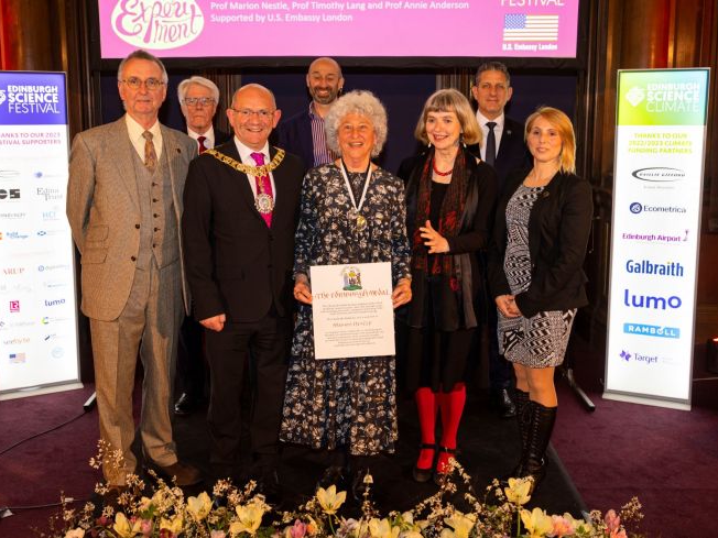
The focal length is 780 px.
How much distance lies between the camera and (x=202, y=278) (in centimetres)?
300

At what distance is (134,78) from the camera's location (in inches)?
120

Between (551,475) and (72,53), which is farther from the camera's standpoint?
(72,53)

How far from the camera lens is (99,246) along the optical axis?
310 centimetres

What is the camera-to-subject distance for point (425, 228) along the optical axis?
10.4 feet

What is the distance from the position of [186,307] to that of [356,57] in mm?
2506

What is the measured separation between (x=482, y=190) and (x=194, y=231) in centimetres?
119

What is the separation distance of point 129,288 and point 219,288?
374 millimetres

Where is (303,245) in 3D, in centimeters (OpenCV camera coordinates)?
(-22, -9, 310)

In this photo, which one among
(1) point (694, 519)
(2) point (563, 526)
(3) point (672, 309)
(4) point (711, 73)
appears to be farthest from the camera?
(4) point (711, 73)

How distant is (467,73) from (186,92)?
2242mm

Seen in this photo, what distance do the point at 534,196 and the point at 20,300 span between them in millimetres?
3107

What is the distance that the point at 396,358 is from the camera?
3.47m

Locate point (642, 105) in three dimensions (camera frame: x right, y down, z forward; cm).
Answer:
(159, -92, 441)

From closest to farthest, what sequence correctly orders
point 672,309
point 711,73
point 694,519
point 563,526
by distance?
point 563,526 < point 694,519 < point 672,309 < point 711,73

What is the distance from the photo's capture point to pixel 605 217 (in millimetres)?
5669

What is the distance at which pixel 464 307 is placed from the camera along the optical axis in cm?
323

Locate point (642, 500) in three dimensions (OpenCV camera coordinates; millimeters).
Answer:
(1207, 985, 3336)

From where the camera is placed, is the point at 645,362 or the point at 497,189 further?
the point at 645,362

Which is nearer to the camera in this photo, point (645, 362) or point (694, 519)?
point (694, 519)

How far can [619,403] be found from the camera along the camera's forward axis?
461 centimetres

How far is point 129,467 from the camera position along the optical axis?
3296 millimetres

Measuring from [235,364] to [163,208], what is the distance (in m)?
0.69
